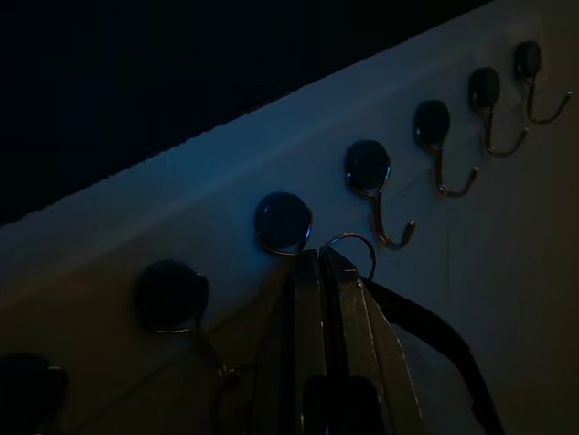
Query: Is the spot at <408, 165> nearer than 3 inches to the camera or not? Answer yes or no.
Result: no
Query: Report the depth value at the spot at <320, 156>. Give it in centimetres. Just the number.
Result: 12.9
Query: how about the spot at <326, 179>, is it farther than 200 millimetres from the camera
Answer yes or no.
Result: no
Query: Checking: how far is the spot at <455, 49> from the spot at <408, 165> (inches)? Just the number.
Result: 2.4
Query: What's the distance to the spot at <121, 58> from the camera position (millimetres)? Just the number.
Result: 99
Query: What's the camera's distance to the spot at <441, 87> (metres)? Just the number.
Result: 0.159
